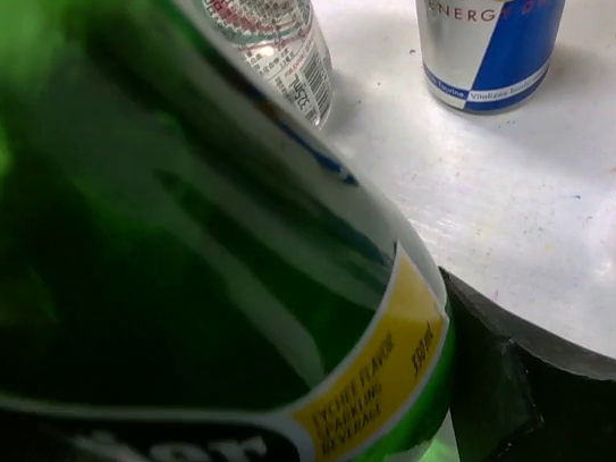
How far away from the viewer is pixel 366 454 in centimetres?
8.1

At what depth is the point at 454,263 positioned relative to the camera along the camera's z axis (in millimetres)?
165

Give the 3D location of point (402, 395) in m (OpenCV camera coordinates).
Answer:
(0.018, 0.031, 0.082)

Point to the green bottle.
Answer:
[192, 297]

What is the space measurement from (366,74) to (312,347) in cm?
17.2

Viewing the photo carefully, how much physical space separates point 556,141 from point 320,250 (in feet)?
0.472

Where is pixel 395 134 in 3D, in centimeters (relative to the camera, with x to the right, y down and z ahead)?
(3.8, -4.2, 19.3)

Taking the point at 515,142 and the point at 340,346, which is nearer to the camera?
the point at 340,346

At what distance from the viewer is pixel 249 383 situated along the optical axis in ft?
0.207

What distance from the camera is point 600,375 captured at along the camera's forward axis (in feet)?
0.202

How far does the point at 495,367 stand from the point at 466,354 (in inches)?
0.77

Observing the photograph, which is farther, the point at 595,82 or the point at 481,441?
the point at 595,82

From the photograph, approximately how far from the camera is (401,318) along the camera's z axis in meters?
0.081

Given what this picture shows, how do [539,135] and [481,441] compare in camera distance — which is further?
[539,135]

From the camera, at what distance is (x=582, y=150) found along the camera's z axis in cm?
16.4

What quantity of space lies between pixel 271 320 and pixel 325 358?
1.2 cm

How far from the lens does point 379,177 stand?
0.617 ft

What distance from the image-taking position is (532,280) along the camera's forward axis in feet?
0.504
